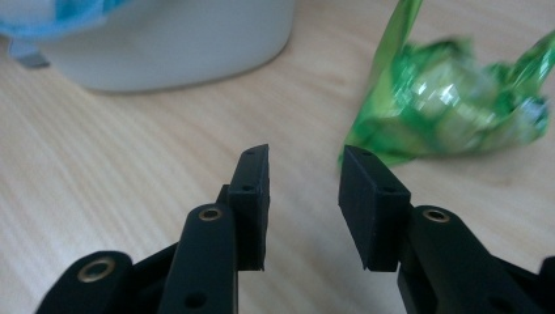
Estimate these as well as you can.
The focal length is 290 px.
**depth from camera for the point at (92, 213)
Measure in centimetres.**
around 15.3 centimetres

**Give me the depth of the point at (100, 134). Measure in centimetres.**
around 18.1 centimetres

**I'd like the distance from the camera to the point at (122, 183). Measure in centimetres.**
around 16.3 centimetres

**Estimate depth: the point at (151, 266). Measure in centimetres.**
around 6.6 centimetres

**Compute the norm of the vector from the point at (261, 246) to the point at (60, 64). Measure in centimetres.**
around 17.8 centimetres

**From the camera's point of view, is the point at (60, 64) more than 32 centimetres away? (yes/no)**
no

